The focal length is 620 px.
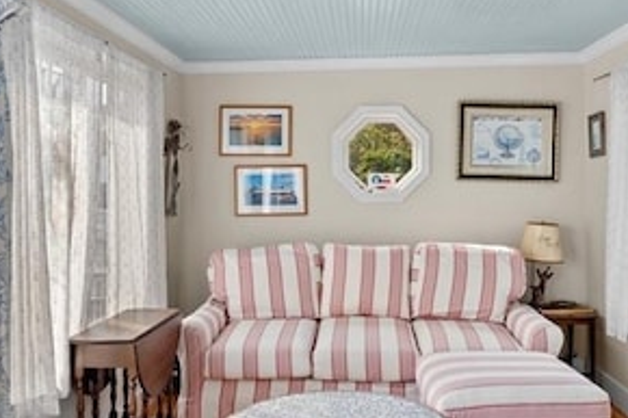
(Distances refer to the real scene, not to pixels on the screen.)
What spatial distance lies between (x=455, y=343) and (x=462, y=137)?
5.03ft

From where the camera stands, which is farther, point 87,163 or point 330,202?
point 330,202

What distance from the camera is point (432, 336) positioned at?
11.6 ft

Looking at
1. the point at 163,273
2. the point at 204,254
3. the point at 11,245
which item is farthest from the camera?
the point at 204,254

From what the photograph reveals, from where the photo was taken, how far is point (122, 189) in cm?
340

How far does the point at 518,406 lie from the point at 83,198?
2.18 meters

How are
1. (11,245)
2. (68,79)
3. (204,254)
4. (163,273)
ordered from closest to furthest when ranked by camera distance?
(11,245), (68,79), (163,273), (204,254)

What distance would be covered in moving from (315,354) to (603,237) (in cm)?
208

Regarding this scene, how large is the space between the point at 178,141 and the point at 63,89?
4.82 ft

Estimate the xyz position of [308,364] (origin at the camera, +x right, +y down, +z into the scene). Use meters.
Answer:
(-0.02, 0.85, 3.40)

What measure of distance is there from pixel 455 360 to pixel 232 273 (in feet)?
5.23

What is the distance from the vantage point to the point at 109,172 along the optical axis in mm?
3262

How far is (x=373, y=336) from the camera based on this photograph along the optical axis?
3.50 metres

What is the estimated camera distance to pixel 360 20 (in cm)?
339

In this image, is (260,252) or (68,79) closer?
(68,79)

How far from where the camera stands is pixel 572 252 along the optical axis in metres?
4.21

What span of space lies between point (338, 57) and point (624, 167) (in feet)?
6.61

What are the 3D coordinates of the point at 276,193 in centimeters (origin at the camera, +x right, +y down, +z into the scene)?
(-26, -11, 448)

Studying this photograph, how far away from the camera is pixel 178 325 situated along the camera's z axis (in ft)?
11.1

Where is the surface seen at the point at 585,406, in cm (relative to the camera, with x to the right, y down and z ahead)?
(115, 83, 257)

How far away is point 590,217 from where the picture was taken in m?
4.13

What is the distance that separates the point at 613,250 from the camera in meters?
3.56
